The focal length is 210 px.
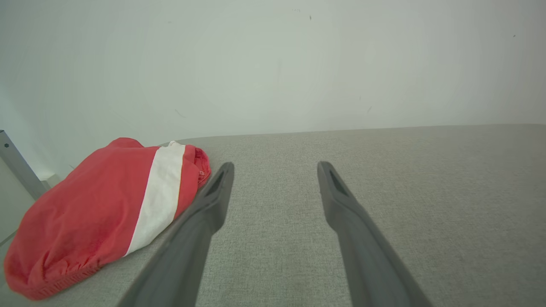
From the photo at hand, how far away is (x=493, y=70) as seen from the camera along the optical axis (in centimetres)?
57.4

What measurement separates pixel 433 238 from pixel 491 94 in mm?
698

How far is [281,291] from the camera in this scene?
0.633 ft

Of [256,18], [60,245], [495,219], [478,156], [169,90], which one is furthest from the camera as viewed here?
[169,90]

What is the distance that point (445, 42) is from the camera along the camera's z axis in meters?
0.55

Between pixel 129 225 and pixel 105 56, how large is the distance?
614 millimetres

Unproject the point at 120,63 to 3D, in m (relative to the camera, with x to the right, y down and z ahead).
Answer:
(-0.447, -0.291, 0.586)

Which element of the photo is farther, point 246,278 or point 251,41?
point 251,41

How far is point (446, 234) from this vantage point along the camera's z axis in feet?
0.73

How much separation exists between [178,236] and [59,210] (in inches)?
9.51

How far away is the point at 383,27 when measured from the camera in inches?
21.11

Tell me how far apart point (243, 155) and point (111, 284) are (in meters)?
0.27

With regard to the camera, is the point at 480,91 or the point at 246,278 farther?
the point at 480,91

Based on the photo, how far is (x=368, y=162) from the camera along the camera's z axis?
345mm

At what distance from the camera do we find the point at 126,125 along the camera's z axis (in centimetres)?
67.9

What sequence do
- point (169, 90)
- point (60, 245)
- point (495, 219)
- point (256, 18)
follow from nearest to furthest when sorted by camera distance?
point (60, 245) < point (495, 219) < point (256, 18) < point (169, 90)

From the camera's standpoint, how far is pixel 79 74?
599 millimetres

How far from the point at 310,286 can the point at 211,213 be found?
0.527 feet

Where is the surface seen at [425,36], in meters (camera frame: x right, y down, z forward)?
(0.414, -0.346, 0.542)

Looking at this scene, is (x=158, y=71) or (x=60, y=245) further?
(x=158, y=71)

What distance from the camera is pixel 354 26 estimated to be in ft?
1.76

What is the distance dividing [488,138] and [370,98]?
1.005 feet

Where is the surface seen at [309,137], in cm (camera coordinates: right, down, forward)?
(7.7, -5.4, 44.7)
